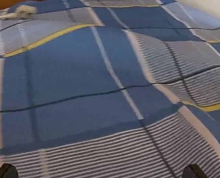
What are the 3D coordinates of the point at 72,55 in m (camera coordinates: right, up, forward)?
(-0.046, 0.041, 0.240)

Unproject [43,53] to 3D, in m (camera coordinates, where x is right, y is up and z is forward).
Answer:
(-0.085, 0.046, 0.244)

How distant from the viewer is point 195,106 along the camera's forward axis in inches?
7.57

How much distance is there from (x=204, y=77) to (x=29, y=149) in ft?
0.661

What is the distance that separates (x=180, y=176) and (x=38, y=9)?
1.278 ft

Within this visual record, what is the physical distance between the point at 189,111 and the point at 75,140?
10.7 cm

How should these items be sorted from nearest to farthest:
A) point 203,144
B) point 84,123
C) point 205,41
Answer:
point 203,144 < point 84,123 < point 205,41

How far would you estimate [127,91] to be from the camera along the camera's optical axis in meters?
0.210

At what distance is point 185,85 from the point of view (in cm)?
22.3

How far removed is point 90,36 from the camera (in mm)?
244

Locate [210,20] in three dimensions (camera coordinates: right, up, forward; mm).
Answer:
(228, 159, 393)

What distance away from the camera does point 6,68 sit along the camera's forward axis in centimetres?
22.5

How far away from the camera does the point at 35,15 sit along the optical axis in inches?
12.87

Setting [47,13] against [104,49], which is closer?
[104,49]

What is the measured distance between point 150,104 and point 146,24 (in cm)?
20.2

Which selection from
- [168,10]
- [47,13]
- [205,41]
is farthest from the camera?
[168,10]

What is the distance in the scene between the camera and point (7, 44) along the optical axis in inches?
9.99

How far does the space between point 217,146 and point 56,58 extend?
202mm

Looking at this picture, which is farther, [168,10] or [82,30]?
[168,10]

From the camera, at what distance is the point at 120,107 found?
0.191m

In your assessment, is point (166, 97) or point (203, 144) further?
point (166, 97)

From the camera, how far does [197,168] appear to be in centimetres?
9.2

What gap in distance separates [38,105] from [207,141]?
6.21 inches
